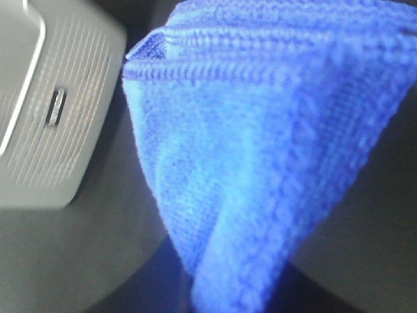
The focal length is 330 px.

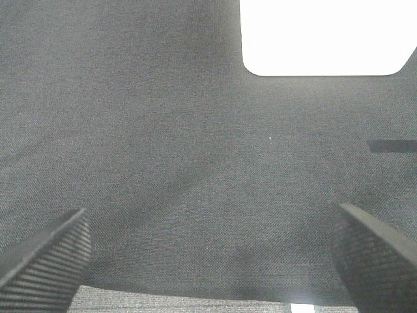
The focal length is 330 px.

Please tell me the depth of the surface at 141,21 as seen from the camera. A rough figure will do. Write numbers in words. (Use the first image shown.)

sixty centimetres

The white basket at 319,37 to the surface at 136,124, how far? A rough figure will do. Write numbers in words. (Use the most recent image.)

twenty-four centimetres

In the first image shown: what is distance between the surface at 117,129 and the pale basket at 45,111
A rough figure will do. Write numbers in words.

twelve centimetres

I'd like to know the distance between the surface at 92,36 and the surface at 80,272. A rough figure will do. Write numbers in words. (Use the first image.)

forty-one centimetres

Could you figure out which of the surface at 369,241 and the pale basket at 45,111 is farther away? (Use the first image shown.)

the pale basket at 45,111

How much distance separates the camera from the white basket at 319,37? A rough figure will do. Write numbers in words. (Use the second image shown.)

thirty-seven centimetres

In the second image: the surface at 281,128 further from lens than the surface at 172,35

no

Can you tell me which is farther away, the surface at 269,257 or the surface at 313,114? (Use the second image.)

the surface at 313,114

